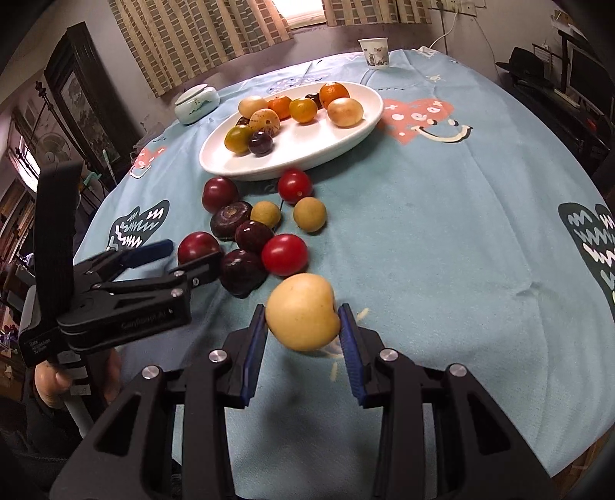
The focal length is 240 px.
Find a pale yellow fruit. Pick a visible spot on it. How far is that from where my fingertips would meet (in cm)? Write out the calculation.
Where the fingertips would meet: pixel (306, 316), depth ≈ 12.9 cm
Pale yellow fruit: pixel (302, 317), depth ≈ 10.3 cm
Ahead = object depth - fingertip depth = 10.3 - 12.9 = -2.6 cm
Right of the fingertips ≈ -0.2 cm
Down from the fingertips ≈ -0.7 cm
Distance = √(ahead² + right² + down²) = √((-2.6)² + (-0.2)² + (-0.7)²) = 2.7 cm
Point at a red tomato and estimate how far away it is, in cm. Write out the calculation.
Position in the image: (285, 255)
Edges: (262, 263), (307, 246)
Size in the image = √((307 - 262)² + (263 - 246)²) = 48 px
Real size ≈ 3.4 cm
Depth = focal length · real size / size in the image = 240 · 3.4 / 48 = 17.0 cm
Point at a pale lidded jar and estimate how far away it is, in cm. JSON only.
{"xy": [197, 104], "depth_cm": 49.8}
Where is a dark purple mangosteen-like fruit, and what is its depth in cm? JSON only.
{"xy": [231, 219], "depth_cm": 20.5}
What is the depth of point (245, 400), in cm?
6.2
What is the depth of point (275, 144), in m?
0.29
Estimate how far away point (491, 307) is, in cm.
11.2
